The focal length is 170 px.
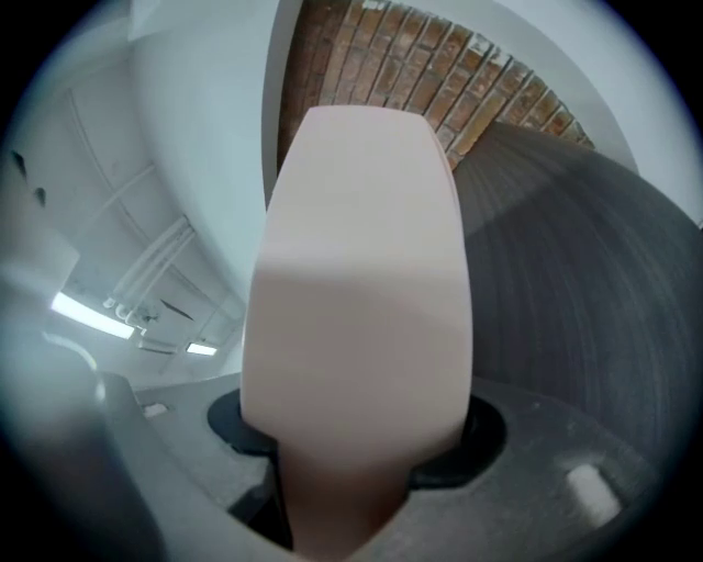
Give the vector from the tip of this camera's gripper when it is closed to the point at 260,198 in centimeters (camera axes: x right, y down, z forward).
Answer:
(-46.0, -47.7, 63.5)

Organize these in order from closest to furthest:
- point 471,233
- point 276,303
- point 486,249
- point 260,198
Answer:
point 276,303 → point 486,249 → point 471,233 → point 260,198

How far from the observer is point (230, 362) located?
3978 mm

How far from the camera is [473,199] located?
276mm

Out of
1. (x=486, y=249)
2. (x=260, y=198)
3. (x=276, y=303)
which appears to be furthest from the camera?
(x=260, y=198)

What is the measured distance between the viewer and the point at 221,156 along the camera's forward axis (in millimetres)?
592

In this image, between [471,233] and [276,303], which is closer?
[276,303]

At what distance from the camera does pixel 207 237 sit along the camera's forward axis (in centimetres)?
155.2

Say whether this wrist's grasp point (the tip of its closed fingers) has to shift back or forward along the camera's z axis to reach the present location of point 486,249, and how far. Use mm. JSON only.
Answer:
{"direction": "forward", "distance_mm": 89}

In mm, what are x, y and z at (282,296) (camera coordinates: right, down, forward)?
(-26, 6, 59)

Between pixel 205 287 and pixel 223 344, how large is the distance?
2.50 m

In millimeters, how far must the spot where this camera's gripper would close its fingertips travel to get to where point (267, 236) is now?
88

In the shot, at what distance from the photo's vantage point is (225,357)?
3969 millimetres

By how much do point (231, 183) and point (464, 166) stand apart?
1086 millimetres

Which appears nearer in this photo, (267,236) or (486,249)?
(267,236)

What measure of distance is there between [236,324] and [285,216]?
577.5 centimetres

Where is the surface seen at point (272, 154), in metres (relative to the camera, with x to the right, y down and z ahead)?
(-0.348, -0.559, 0.590)

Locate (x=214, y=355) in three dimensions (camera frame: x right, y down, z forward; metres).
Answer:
(-4.004, 2.188, 3.800)

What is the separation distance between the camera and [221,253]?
1.71 meters

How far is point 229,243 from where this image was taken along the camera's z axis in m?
1.37

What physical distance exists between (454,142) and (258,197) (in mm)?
880

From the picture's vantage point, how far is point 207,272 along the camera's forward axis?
2.53m

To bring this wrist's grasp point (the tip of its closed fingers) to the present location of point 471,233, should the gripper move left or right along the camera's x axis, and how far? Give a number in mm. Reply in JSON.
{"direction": "right", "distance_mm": 213}

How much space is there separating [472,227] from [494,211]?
49 mm

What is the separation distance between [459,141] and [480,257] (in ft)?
1.51

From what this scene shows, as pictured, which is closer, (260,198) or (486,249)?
(486,249)

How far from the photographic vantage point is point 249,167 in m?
0.60
